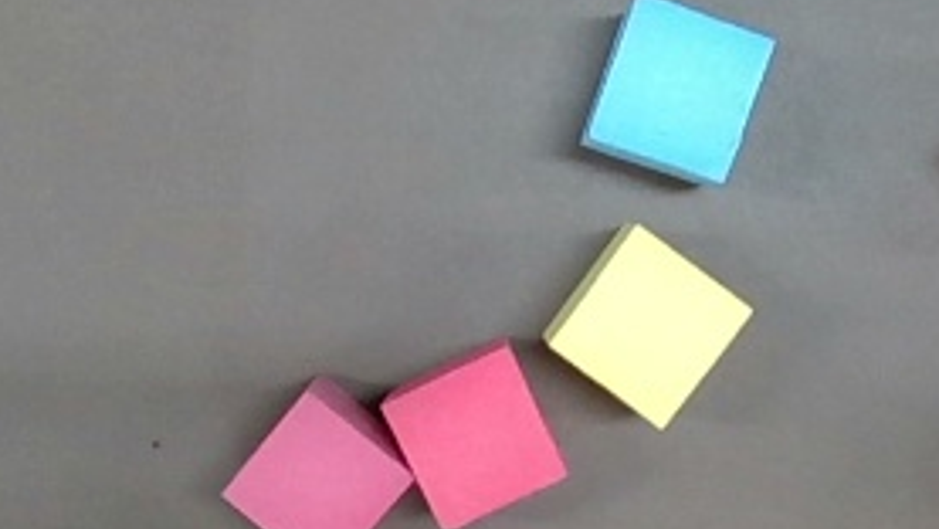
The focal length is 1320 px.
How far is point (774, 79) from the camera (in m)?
0.58
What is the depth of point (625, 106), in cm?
53.2
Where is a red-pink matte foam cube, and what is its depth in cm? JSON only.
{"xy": [469, 425], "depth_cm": 55.2}
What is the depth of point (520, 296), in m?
0.60
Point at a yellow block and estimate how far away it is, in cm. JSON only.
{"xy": [649, 323], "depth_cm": 54.5}
